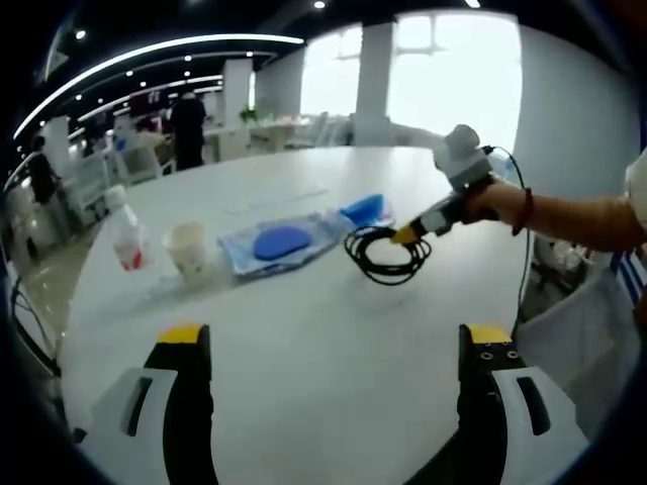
Q1. what is the distance from camera to the point at (x=367, y=133) minus the distance to the point at (x=466, y=166)
Options: 81.3 inches | 50.0 inches
A1. 50.0 inches

Q2. quick q: the point at (x=304, y=250) under 32 inches from the cam?
Options: No | Yes
A2. Yes

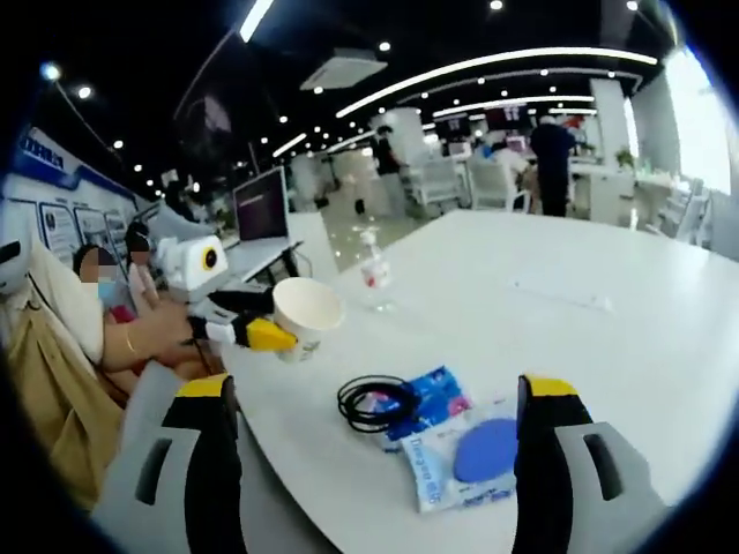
Q3. what is the distance from camera to the point at (x=382, y=81) minus the distance to the point at (x=508, y=133)
Options: 36.6 inches | 70.0 inches | 133.8 inches | 255.9 inches
A3. 36.6 inches

Q4. quick q: the point at (x=395, y=321) under 12 inches from the cam?
Options: No | Yes
A4. No

